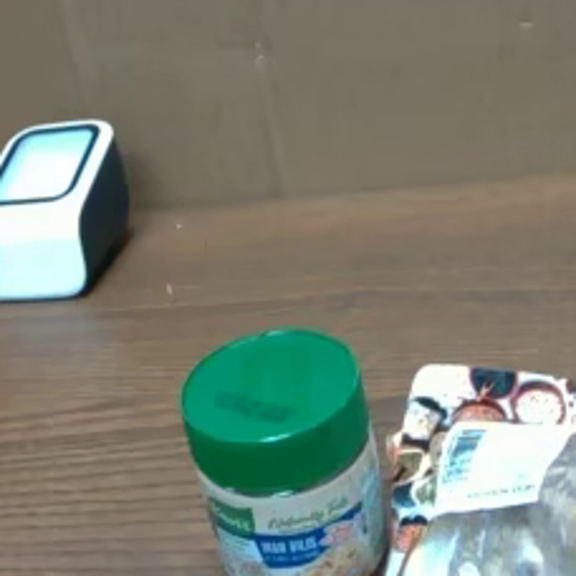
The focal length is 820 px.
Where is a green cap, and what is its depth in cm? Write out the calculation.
Pixel: (276, 410)
Edge pixels: (188, 430), (362, 395)
Span in pixels = sqrt((362 - 188)^2 + (430 - 395)^2) = 177 px
Physical span: about 6.0 cm
Depth = focal length * physical span / span in pixels = 820 * 6.0 / 177 = 27.8 cm
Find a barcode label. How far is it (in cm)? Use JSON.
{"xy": [501, 453], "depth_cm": 28.2}
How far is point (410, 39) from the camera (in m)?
0.582
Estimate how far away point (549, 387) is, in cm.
30.6
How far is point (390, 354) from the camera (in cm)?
44.0
